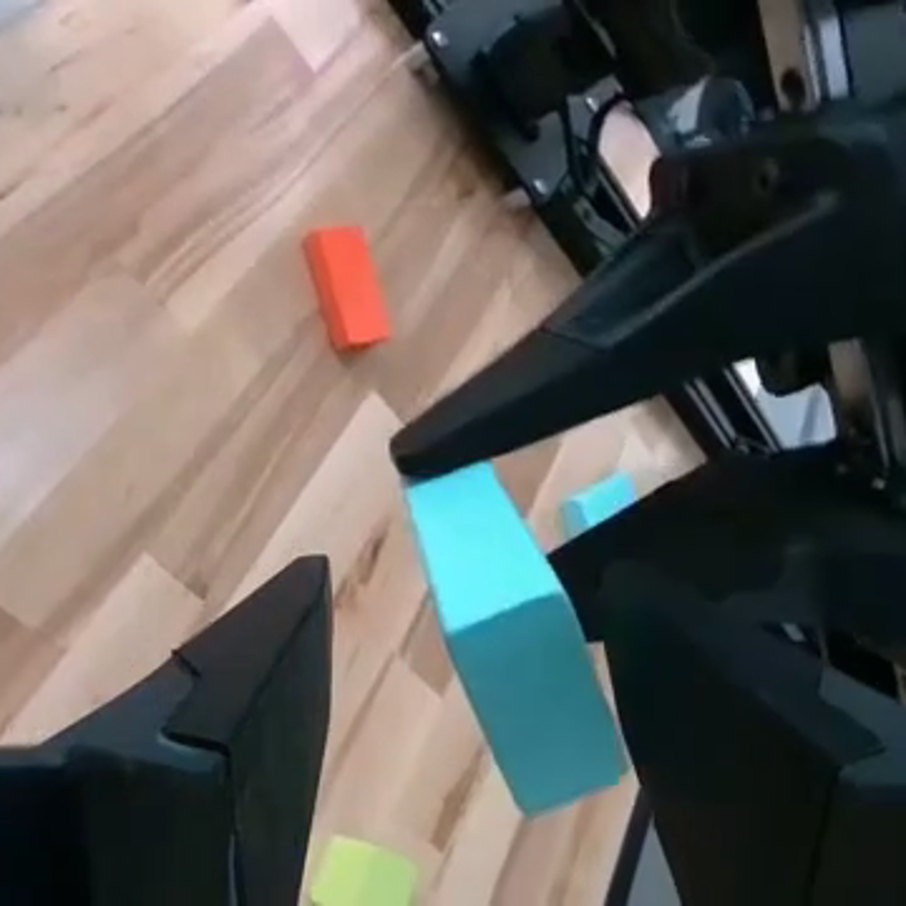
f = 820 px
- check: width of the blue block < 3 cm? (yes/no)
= Yes.
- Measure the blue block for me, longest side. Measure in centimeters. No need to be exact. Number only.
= 5
